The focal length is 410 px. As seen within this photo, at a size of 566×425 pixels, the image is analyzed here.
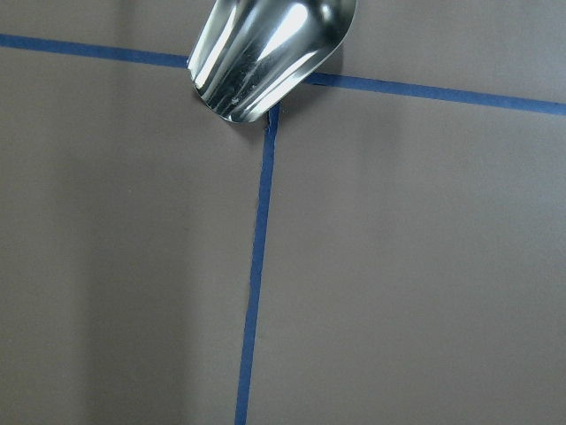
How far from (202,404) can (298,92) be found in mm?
282

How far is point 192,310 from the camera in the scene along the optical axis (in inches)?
13.88

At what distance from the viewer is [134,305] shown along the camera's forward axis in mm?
350

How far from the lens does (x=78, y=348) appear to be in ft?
1.145

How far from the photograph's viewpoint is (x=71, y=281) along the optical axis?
345 mm

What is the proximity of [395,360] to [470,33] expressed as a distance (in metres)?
0.293

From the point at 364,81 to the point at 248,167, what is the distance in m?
0.123

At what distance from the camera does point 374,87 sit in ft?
1.147

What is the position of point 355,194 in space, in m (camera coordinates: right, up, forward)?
(0.061, 0.015, 0.354)

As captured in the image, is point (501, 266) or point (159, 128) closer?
point (159, 128)

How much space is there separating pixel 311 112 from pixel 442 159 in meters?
0.121

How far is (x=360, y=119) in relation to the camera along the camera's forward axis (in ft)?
1.150

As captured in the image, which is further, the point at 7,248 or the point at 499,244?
the point at 499,244

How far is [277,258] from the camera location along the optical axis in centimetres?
35.4

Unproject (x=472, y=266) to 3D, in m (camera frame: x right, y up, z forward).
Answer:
(0.168, -0.050, 0.364)

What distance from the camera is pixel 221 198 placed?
34.8 centimetres

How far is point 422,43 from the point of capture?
34.9 cm

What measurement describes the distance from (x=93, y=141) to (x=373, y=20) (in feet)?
0.839

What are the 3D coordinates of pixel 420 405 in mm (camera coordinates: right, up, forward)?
(123, -175, 369)

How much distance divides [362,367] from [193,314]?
157 mm

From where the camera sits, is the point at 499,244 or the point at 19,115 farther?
the point at 499,244
